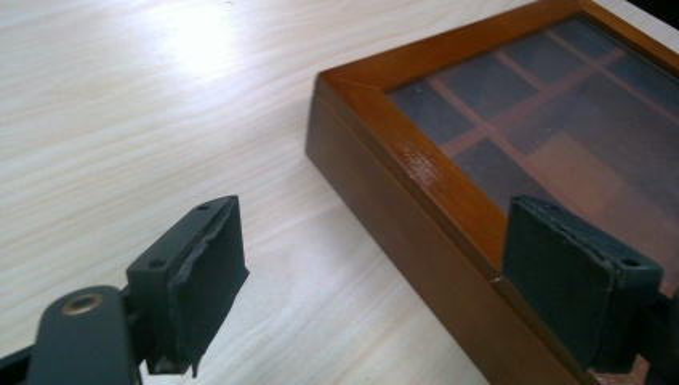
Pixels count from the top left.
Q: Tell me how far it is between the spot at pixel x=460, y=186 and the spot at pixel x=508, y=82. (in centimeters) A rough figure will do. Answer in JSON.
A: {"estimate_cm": 11}
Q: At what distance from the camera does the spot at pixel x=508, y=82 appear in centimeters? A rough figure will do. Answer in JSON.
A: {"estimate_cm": 22}
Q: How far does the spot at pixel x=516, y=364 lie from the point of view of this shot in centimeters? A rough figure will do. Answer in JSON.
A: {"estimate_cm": 14}
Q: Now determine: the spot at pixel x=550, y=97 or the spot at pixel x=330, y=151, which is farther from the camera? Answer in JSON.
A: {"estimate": "spot at pixel x=550, y=97"}
